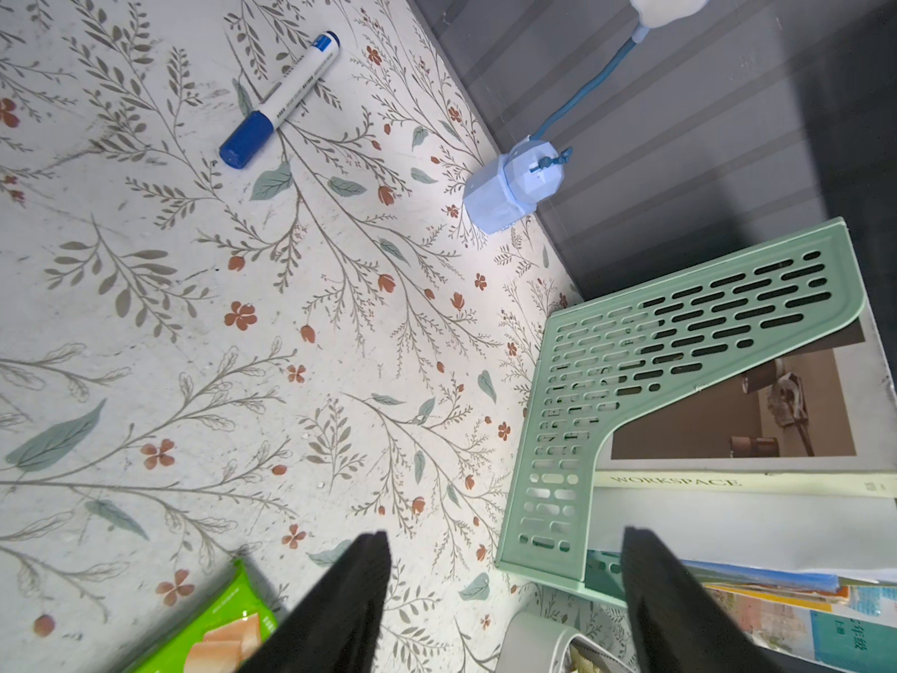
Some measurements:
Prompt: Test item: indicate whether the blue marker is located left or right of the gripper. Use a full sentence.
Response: Measured against the claw, the blue marker lies left.

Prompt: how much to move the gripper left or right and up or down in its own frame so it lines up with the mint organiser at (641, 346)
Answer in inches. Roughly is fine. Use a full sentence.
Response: The in-plane displacement from the gripper axis to the mint organiser at (641, 346) amounts to 5 inches to the right and 3 inches down.

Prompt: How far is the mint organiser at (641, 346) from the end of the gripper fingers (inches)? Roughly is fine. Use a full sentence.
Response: The mint organiser lies roughly 11 inches from the fingertips.

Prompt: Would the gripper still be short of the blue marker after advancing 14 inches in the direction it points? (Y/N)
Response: N

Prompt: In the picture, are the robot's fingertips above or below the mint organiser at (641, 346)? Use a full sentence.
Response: In the picture, the robot's fingertips are below the mint organiser at (641, 346).

